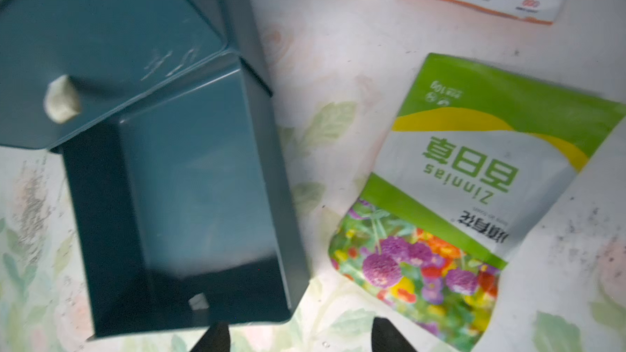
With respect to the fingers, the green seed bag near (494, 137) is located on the right.
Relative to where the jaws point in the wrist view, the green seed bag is 4.7 cm up.
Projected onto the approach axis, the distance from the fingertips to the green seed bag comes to 10.7 cm.
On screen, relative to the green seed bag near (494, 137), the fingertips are lower.
